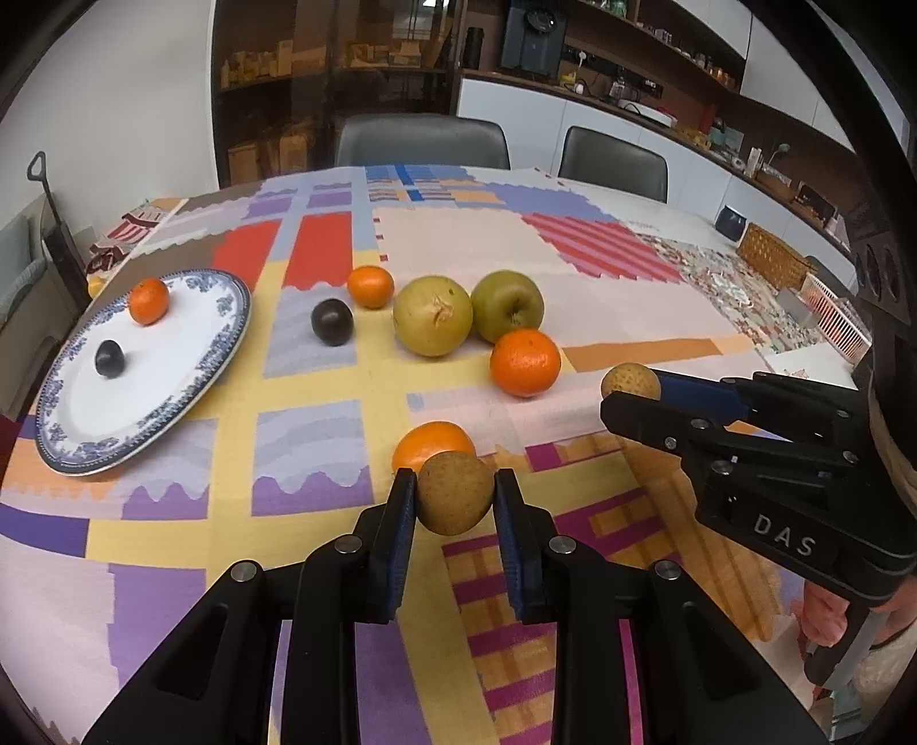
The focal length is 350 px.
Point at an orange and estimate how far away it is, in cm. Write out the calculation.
Pixel: (523, 358)
Edge pixels: (490, 363), (560, 363)
Size in the image = 560 - 490 = 70 px
Actual size ≈ 4.0 cm
Depth = focal length × actual size / size in the image = 350 × 4.0 / 70 = 20.0 cm
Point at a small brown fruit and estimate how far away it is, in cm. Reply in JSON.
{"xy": [453, 482], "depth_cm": 10.7}
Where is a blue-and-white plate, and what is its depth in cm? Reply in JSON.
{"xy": [151, 386], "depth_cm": 17.3}
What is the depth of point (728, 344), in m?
0.293
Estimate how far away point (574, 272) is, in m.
0.329
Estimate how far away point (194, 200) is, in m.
0.445
